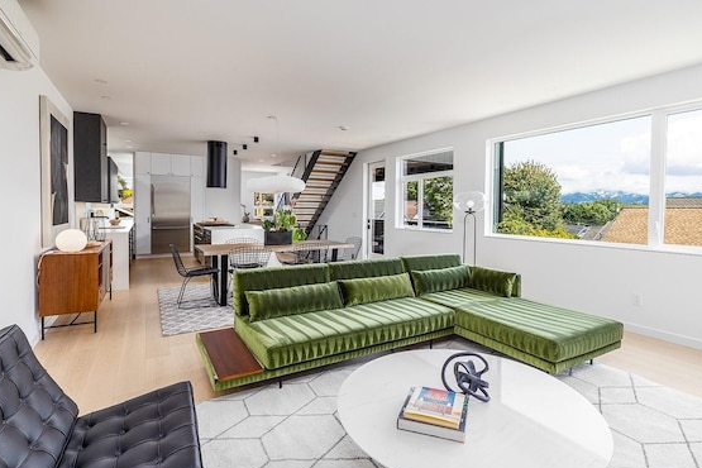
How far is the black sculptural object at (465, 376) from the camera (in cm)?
215.0
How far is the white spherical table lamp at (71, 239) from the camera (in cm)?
415.2
